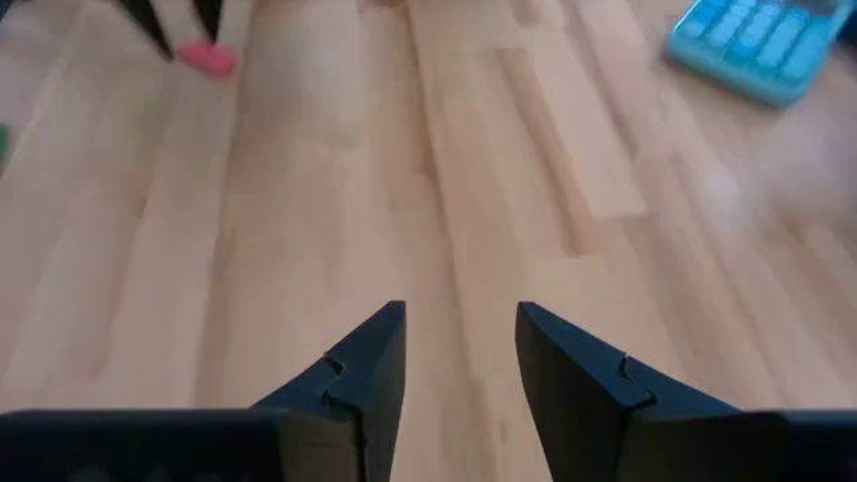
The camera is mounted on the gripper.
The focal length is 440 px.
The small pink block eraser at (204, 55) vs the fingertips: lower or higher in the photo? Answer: Higher
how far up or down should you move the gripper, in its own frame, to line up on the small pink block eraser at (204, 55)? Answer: 7.5 centimeters up
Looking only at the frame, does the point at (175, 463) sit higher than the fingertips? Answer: No
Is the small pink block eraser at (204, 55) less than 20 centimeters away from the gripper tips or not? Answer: No
